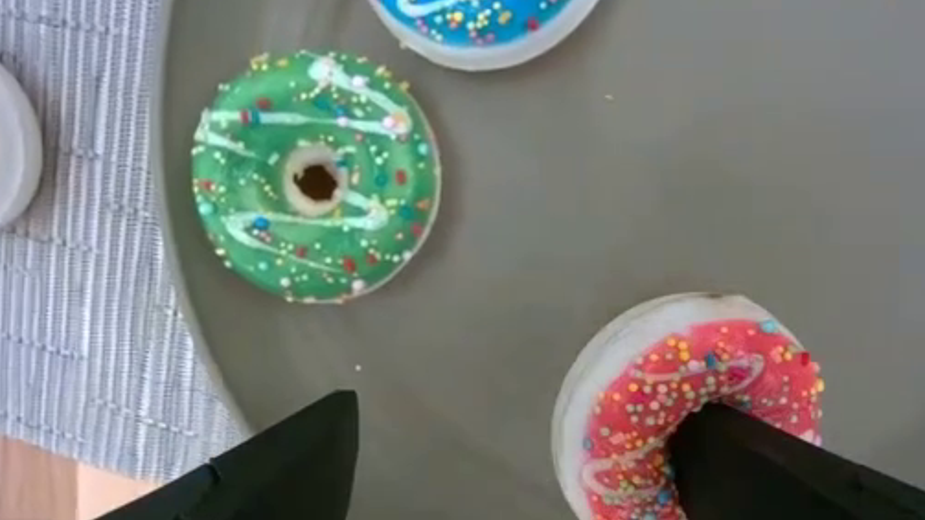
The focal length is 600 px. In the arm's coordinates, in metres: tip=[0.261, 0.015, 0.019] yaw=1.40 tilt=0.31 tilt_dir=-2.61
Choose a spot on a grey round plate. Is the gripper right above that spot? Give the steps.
Grey round plate: pixel (771, 142)
Going straight down, the gripper lands at: (529, 393)
Error right in the picture ≈ 0.047 m
Error up in the picture ≈ 0.053 m
Picture right, in the arm's axes = (cos(yaw), sin(yaw)) = (cos(1.40), sin(1.40)) = (0.170, 0.985)
Picture up, in the arm's axes = (-sin(yaw), cos(yaw)) = (-0.985, 0.170)
Move = error right × picture right + error up × picture up = 0.047 × (0.170, 0.985) + 0.053 × (-0.985, 0.170) = (-0.044, 0.055) m
Goal = tip + move = (0.261, 0.015) + (-0.044, 0.055) = (0.217, 0.070) m
Distance to move = √((-0.044)² + 0.055²) = 0.070 m
Lined up (within 0.02 m)? 0.070 ≥ 0.02, so no
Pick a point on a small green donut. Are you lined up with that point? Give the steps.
Small green donut: pixel (317, 171)
Going straight down, the gripper lands at: (529, 393)
Error right in the picture ≈ -0.041 m
Error up in the picture ≈ 0.047 m
Picture right, in the arm's axes = (cos(yaw), sin(yaw)) = (cos(1.40), sin(1.40)) = (0.170, 0.985)
Picture up, in the arm's axes = (-sin(yaw), cos(yaw)) = (-0.985, 0.170)
Move = error right × picture right + error up × picture up = -0.041 × (0.170, 0.985) + 0.047 × (-0.985, 0.170) = (-0.053, -0.032) m
Goal = tip + move = (0.261, 0.015) + (-0.053, -0.032) = (0.208, -0.017) m
Distance to move = √((-0.053)² + (-0.032)²) = 0.062 m
Lined up (within 0.02 m)? 0.062 ≥ 0.02, so no
